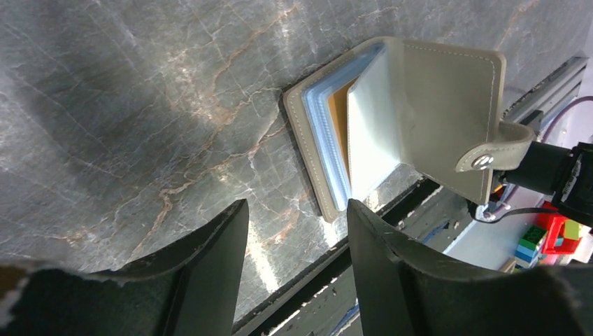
What distance separates the surface at (447, 206) from the camera, in mm? Return JSON.
=> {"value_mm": 356}
Is the surface at (412, 50) less than 300 millimeters away from where the picture was taken? Return JSON.
=> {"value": true}
What's the range from the camera to the surface at (539, 157), in mm? Return JSON.
=> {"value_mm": 365}
Is the surface at (17, 261) more in the foreground than the surface at (252, 282)? Return JSON.
=> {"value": true}
What's the z-distance of the surface at (296, 163) from the camera, in mm? Return JSON.
=> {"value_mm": 190}
The surface at (199, 136): more than 80 millimeters from the lens or not? Return JSON.
=> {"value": true}
How long would a straight line from the surface at (252, 282) to the surface at (17, 261) be, in mm? Return JSON.
=> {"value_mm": 120}
